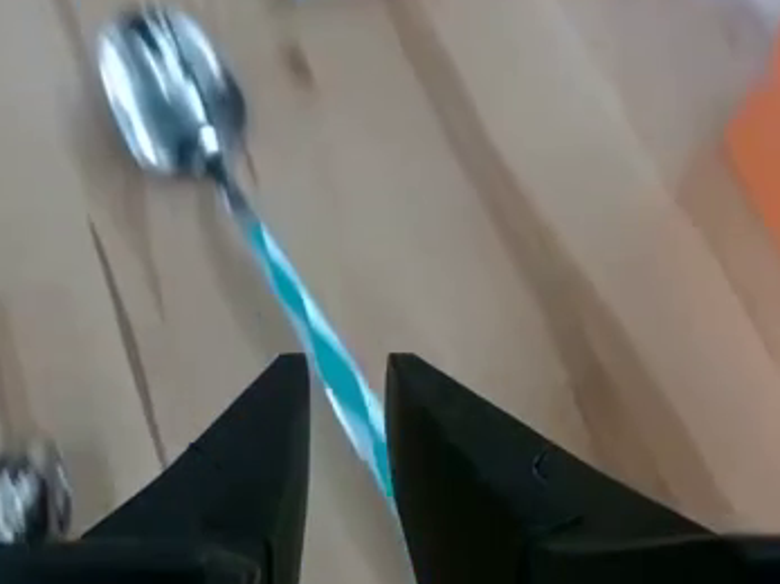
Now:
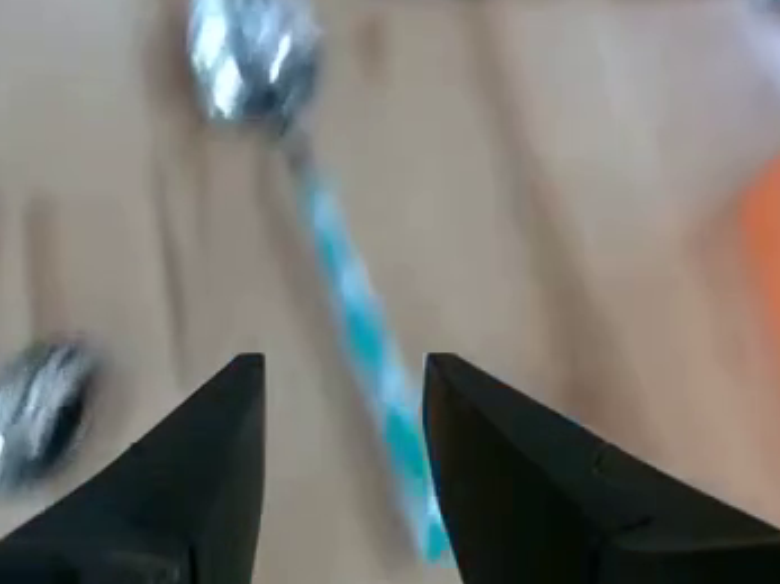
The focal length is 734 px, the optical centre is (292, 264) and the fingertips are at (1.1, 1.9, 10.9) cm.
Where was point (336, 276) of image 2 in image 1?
[301, 311]
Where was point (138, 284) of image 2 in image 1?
[98, 362]
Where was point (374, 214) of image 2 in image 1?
[328, 237]
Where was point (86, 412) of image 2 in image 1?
[57, 504]
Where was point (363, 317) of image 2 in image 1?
[337, 350]
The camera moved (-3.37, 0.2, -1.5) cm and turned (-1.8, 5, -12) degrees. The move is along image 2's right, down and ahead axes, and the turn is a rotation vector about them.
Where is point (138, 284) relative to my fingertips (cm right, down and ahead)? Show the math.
In image 1: (98, 362)
Lens distortion: small
With the camera's turn undone = (98, 362) rotated by (1.8, -5, 12) degrees = (14, 291)
Parallax in x = 14 - 138 = -124 px
Pixels from centre = 14 - 292 = -278 px
Depth = (focal length * move right - pixels from centre * move ahead) / parallax = (734 * (-3.37) - (-278) * (-1.5)) / (-124) = (-2473.58 - 417) / (-124) = -2890.58 / (-124) = 23.3 cm
Right of the camera = (x - centre x) * depth / focal length = (138 - 292) * 23.3 / 734 = -4.9 cm
Down from the camera = (y - centre y) * depth / focal length = (284 - 264) * 23.3 / 734 = 0.6 cm
From the fingertips = (right, down, depth) - fingertips = (-4.9, 0.6, 23.3) - (1.1, 1.9, 10.9) = (-6.0, -1.3, 12.4) cm
Between the fingers? no
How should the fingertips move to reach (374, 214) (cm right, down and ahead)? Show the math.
In image 1: (328, 237)
Lens distortion: small
With the camera's turn undone = (328, 237) rotated by (1.8, -5, 12) degrees = (272, 215)
Parallax in x = 272 - 374 = -102 px
Pixels from centre = 272 - 292 = -20 px
Depth = (focal length * move right - pixels from centre * move ahead) / parallax = (734 * (-3.37) - (-20) * (-1.5)) / (-102) = (-2473.58 - 30) / (-102) = -2503.58 / (-102) = 24.5 cm
Right of the camera = (x - centre x) * depth / focal length = (374 - 292) * 24.5 / 734 = 2.7 cm
Down from the camera = (y - centre y) * depth / focal length = (214 - 264) * 24.5 / 734 = -1.7 cm
From the fingertips = (right, down, depth) - fingertips = (2.7, -1.7, 24.5) - (1.1, 1.9, 10.9) = (1.6, -3.6, 13.6) cm
Between the fingers? no
